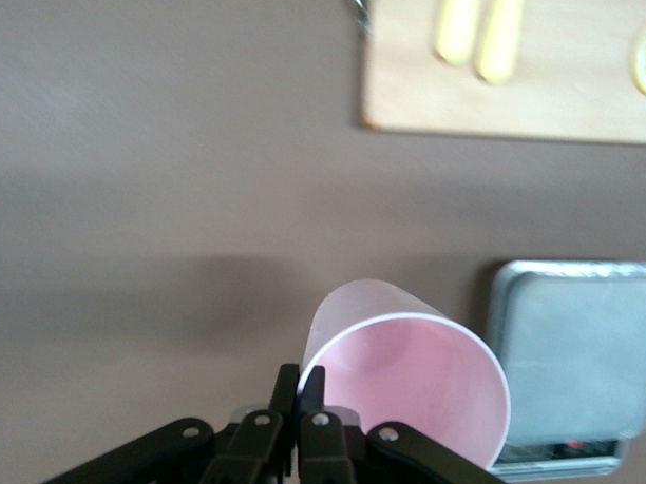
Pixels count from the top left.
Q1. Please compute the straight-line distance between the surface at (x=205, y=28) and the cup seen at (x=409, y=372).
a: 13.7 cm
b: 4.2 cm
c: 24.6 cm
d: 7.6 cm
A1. c

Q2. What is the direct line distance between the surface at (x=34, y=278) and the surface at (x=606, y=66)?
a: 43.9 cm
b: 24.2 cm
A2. a

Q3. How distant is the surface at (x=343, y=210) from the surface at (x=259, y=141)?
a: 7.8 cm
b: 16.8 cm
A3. a

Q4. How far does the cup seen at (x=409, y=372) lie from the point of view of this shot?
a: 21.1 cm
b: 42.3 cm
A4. a

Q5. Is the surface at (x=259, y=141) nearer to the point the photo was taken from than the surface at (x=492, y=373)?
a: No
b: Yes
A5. a

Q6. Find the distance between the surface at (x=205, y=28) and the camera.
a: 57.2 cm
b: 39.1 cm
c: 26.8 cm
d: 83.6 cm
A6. c

